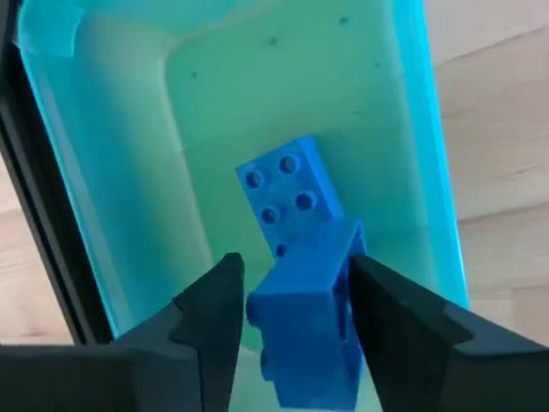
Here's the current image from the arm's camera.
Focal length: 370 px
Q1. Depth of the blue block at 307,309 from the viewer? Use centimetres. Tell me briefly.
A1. Along the camera's viewing axis, the blue block at 307,309 is 8.6 centimetres out.

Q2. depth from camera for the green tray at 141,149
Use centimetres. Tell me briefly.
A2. The z-distance from the camera to the green tray at 141,149 is 18.7 centimetres.

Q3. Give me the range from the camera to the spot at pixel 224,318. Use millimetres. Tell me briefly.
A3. In this image, the depth of the spot at pixel 224,318 is roughly 77 millimetres.

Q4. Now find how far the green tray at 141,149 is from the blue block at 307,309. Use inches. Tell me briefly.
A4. Going straight from the blue block at 307,309 to the green tray at 141,149 covers 5.4 inches.

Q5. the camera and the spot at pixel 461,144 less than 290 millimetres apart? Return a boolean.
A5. True

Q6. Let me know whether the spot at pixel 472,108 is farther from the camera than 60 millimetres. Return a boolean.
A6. True

